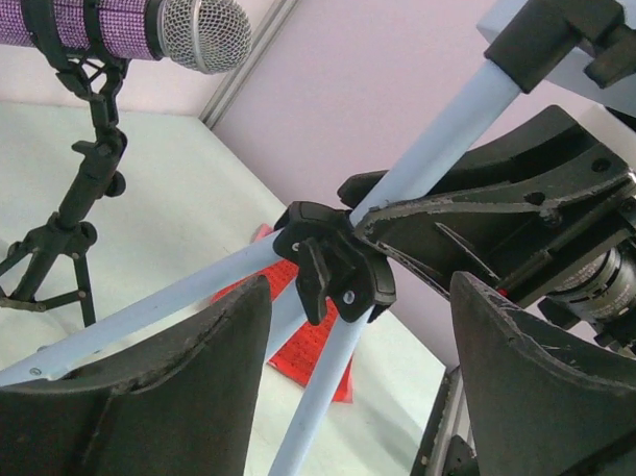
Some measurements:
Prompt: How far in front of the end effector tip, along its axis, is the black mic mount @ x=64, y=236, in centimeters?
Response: approximately 13.2 cm

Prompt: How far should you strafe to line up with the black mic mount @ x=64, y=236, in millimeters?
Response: 228 mm left

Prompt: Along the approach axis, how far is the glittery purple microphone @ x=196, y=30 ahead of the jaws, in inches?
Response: approximately 6.9 in

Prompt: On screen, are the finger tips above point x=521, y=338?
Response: yes

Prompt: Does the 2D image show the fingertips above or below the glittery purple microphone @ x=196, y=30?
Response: below

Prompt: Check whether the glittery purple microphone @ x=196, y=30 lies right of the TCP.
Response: no

